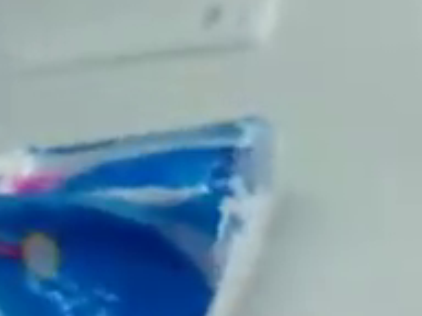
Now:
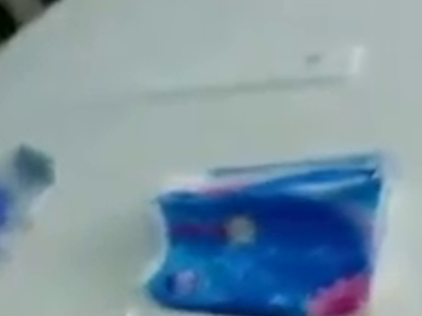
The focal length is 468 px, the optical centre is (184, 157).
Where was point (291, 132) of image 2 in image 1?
[167, 126]
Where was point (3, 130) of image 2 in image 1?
out of view
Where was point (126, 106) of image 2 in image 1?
[0, 89]
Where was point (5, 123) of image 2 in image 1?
out of view
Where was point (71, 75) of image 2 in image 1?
out of view
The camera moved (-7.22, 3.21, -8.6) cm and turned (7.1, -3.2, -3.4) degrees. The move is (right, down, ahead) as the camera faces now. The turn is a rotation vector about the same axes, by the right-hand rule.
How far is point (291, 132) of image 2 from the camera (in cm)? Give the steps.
In image 1: (167, 126)
Lens distortion: small
Corrected for the turn = (167, 126) rotated by (-7.1, 3.2, 3.4) degrees = (193, 184)
Disparity in x = 193 − 291 = -98 px
Pixels from centre = 193 − 184 = 9 px
Depth = (focal length × move right − pixels from centre × move ahead) / disparity = (468 × (-7.22) − 9 × (-8.6)) / (-98) = (-3378.96 − (-77.4)) / (-98) = -3301.56 / (-98) = 33.7 cm
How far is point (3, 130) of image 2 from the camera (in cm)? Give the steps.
In image 1: out of view, so can't triangulate
Estimated depth ≈ 55.6 cm
